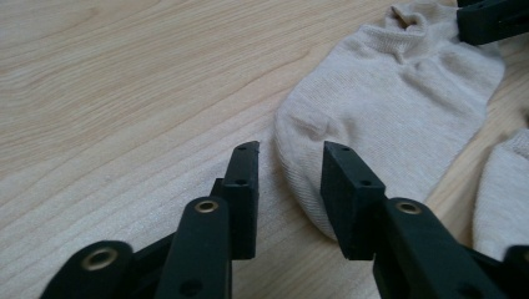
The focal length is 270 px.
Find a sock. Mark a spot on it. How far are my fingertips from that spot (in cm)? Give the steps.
Where the fingertips would meet: at (287, 167), depth: about 11.4 cm
Sock: at (389, 100), depth: about 13.1 cm
Ahead = object depth - fingertip depth = 13.1 - 11.4 = 1.7 cm
Right of the fingertips: about 5.1 cm
Down from the fingertips: about -3.2 cm
Straight-line distance = sqrt(ahead^2 + right^2 + down^2) = sqrt(1.7^2 + 5.1^2 + (-3.2)^2) = 6.3 cm
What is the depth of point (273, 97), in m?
0.14
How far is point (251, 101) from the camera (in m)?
0.14
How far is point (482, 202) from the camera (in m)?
0.11
